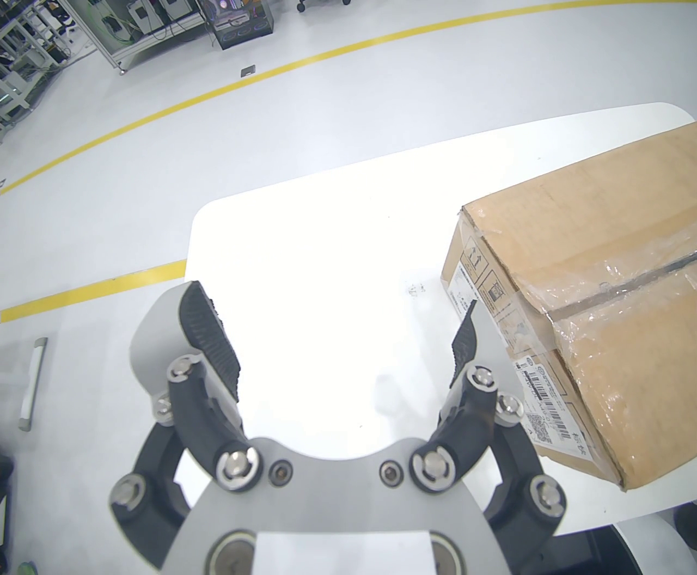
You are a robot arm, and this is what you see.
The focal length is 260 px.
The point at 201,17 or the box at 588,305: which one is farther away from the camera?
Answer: point at 201,17
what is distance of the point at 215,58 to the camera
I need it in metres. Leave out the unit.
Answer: 2.00
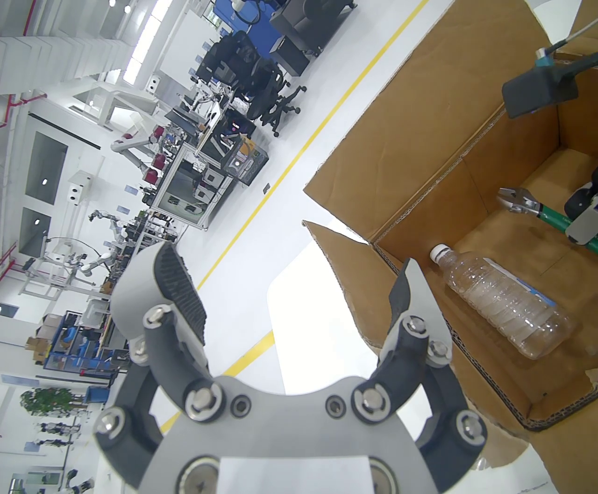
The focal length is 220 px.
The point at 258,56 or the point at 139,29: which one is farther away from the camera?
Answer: point at 139,29
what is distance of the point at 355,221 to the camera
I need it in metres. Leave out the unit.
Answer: 0.34
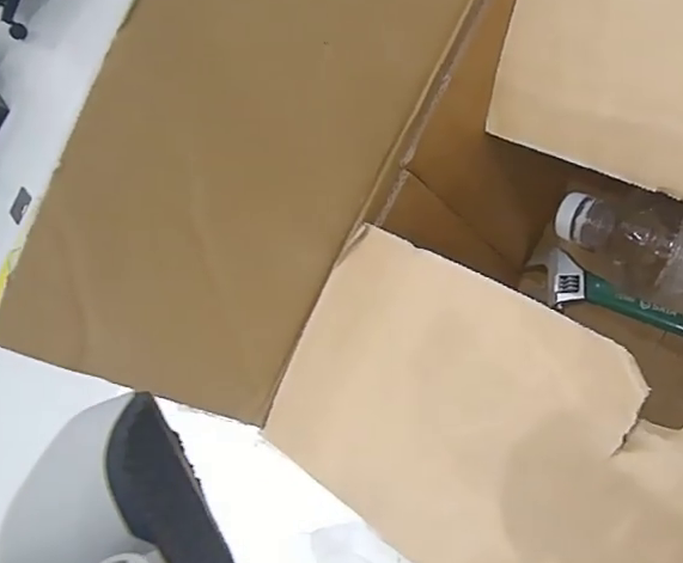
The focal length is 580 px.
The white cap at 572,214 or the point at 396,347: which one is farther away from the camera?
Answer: white cap at 572,214
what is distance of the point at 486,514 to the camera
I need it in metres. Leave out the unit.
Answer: 0.21
